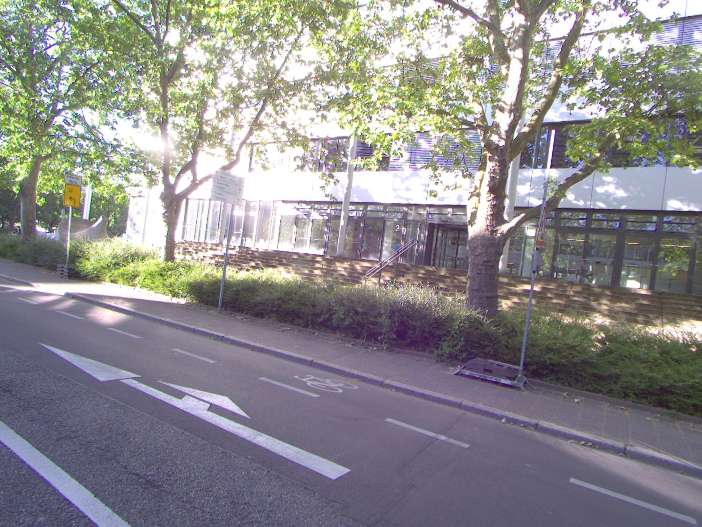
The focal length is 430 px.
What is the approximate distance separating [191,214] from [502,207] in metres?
29.2

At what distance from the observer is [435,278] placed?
16769mm

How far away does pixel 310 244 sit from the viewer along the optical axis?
99.1 feet

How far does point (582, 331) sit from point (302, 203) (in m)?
20.9

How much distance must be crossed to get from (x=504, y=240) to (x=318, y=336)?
4.43 meters

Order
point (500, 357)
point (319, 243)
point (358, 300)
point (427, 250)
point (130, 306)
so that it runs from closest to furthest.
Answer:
point (500, 357), point (358, 300), point (130, 306), point (427, 250), point (319, 243)

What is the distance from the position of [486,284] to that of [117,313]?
8.38 m

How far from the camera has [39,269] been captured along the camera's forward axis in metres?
17.0

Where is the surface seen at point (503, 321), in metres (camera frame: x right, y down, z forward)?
(3.02, 1.10, 8.54)

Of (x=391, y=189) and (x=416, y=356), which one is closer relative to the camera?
(x=416, y=356)

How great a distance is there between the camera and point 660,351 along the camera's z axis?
7.53 m

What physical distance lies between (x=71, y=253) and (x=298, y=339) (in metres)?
11.5

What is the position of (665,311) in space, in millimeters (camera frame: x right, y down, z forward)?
(9335, 1359, 12844)

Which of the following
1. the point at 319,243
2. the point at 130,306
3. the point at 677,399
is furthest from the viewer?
the point at 319,243

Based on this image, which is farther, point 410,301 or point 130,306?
point 130,306

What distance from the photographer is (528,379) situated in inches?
293

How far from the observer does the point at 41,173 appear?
2221 cm

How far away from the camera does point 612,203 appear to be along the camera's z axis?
18216mm

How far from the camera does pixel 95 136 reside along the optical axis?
21.2 metres

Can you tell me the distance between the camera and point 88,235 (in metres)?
18.0

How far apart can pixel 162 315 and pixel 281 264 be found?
10.2 meters

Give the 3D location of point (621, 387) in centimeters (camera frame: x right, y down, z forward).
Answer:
(430, 189, 687)

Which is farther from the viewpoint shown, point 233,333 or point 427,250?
point 427,250
